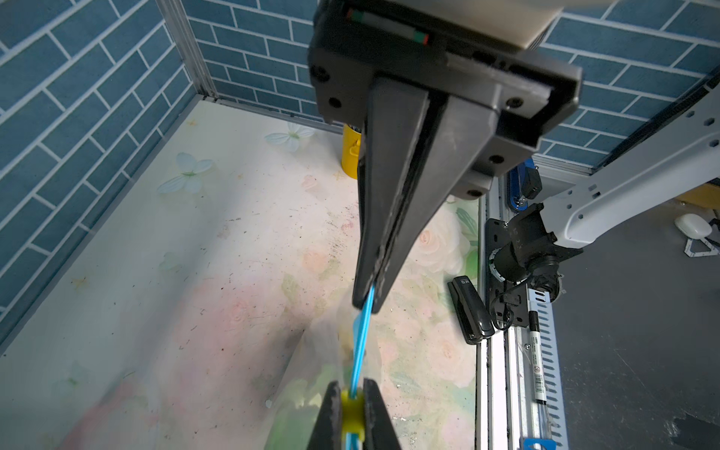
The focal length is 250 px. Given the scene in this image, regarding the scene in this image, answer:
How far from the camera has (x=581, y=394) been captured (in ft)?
1.320

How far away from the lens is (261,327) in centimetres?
41.4

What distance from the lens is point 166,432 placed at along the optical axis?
348mm

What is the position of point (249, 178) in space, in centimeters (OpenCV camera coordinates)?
(-21.6, -13.4, 53.9)

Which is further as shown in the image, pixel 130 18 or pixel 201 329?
pixel 130 18

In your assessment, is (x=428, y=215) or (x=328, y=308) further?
(x=328, y=308)

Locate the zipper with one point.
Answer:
[362,338]

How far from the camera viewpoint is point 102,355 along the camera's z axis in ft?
1.256

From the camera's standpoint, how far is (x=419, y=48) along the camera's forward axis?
0.085 meters

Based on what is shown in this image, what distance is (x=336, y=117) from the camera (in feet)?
0.381

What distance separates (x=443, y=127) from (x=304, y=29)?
22.98 inches

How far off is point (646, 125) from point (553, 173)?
0.159m

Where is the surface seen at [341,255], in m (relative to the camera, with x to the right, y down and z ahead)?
(-0.018, 0.019, 0.476)

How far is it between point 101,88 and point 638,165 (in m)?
0.787

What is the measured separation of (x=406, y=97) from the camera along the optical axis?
0.275 feet

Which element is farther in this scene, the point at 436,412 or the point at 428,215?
the point at 436,412

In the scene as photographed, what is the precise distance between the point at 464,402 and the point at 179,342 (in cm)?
45.3

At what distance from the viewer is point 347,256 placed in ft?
1.563
